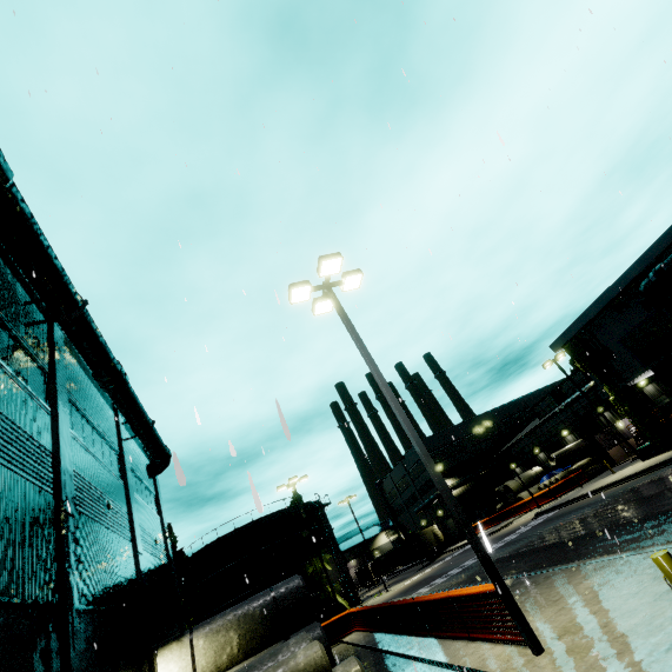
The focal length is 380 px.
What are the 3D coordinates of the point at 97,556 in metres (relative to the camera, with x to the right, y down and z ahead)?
(-8.23, 7.60, 12.99)

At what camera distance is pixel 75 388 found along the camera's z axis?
1573 cm

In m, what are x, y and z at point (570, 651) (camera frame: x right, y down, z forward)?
(3.98, 5.36, 6.37)

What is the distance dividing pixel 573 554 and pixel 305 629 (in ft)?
33.8

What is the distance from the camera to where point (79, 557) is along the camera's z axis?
38.1ft

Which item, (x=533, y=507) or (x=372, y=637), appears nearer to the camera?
(x=372, y=637)

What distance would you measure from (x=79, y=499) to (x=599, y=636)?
48.4ft

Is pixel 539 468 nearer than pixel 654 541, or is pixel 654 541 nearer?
pixel 654 541

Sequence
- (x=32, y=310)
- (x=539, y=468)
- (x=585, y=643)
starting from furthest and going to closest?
(x=539, y=468), (x=32, y=310), (x=585, y=643)

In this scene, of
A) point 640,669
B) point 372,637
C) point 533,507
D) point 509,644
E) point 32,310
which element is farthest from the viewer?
point 533,507

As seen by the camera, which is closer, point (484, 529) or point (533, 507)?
point (533, 507)

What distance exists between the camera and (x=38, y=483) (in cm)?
1039

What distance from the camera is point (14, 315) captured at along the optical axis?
1190 cm

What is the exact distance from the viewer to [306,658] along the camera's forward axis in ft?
31.5

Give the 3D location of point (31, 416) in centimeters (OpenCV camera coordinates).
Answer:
(-896, 237, 1110)

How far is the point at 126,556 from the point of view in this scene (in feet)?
52.9

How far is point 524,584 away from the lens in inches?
483

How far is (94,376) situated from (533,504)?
43867mm

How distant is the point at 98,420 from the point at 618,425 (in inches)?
1920

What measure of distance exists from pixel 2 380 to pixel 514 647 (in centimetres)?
1382

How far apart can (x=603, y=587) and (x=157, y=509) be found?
25.5 meters

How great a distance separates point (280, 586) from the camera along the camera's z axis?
49.8 feet

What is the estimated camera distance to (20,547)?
8731 mm
